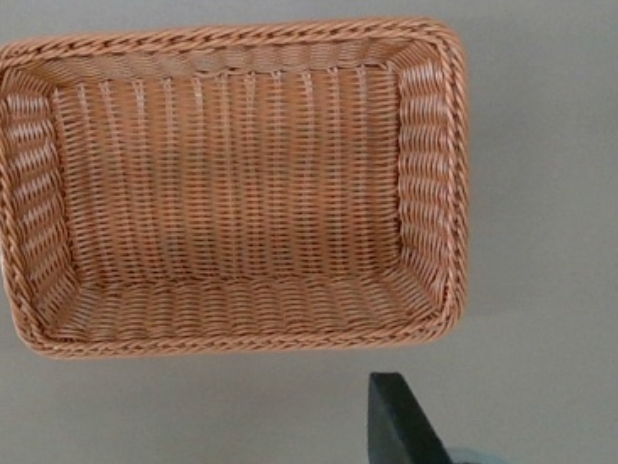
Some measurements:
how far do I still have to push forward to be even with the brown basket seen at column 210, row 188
0.364 m
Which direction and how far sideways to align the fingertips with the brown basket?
0.003 m right
